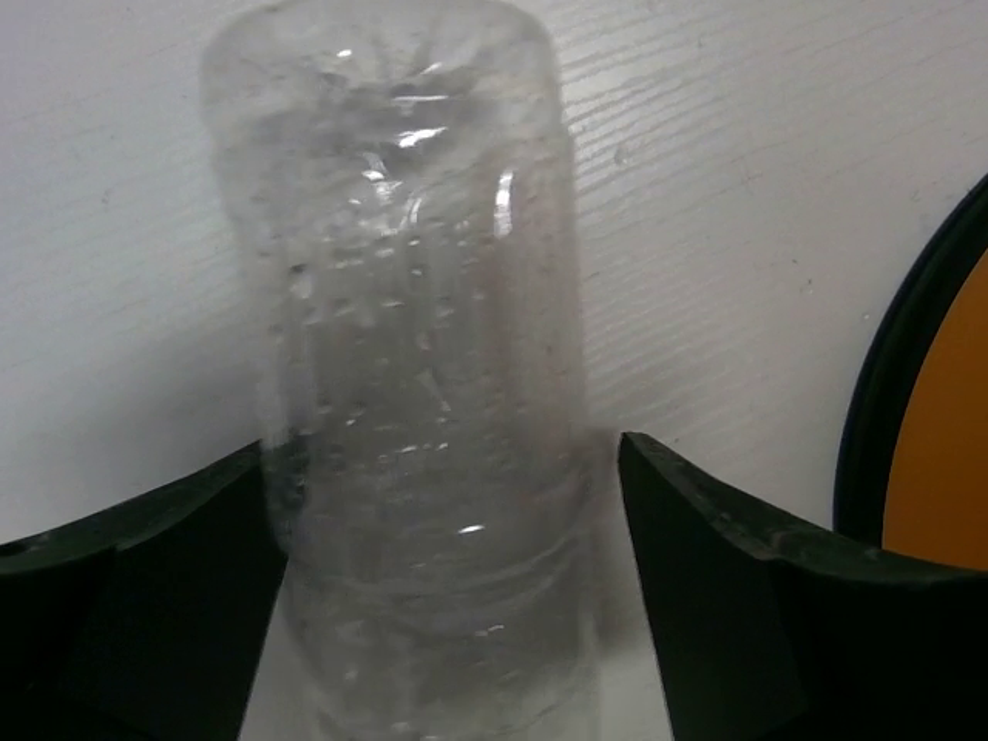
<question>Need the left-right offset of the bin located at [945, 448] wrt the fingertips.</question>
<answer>Something like 12.7 centimeters to the right.</answer>
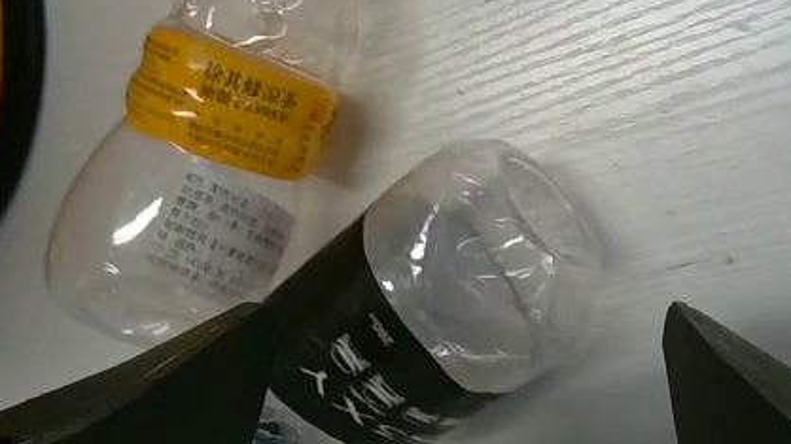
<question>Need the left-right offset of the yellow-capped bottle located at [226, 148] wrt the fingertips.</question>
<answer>Something like 6.7 centimeters to the left.</answer>
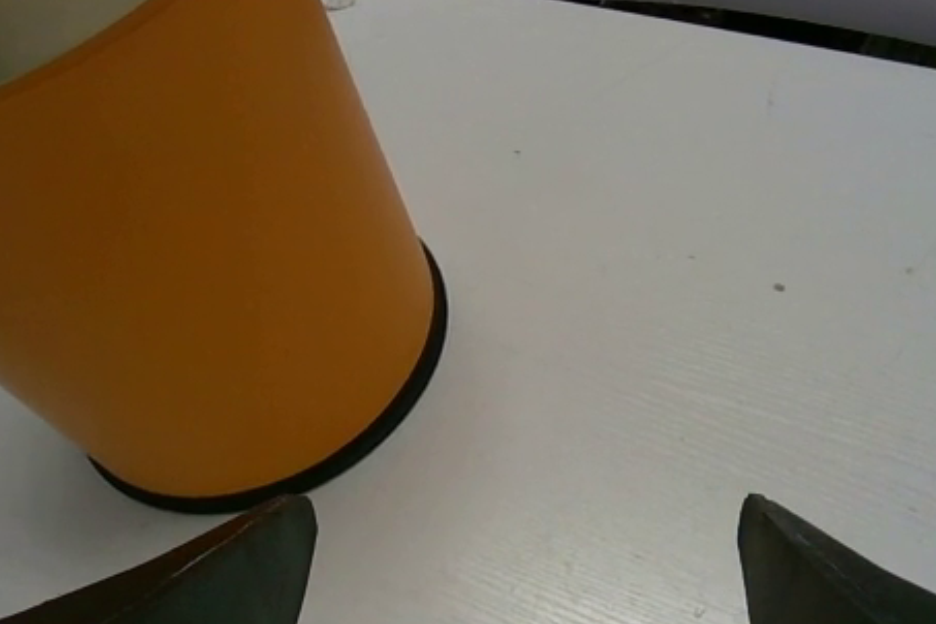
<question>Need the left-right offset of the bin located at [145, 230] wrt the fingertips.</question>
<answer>Something like 14.2 centimeters to the left.</answer>
